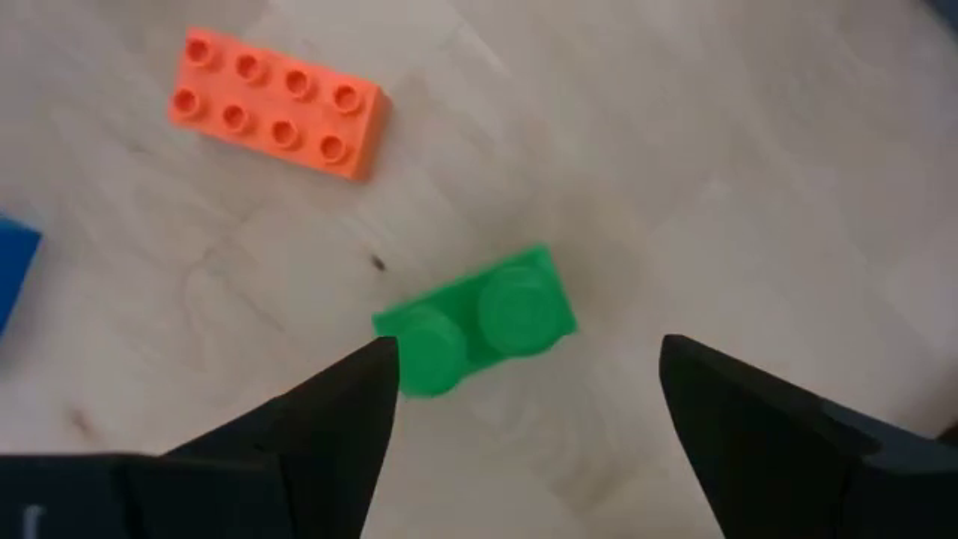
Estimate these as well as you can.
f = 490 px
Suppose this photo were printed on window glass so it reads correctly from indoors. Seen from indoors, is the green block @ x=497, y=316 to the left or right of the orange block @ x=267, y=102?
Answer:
right
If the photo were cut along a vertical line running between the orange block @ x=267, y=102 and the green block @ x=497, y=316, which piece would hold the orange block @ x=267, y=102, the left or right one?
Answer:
left
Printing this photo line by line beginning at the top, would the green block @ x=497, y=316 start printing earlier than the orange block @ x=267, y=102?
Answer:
no
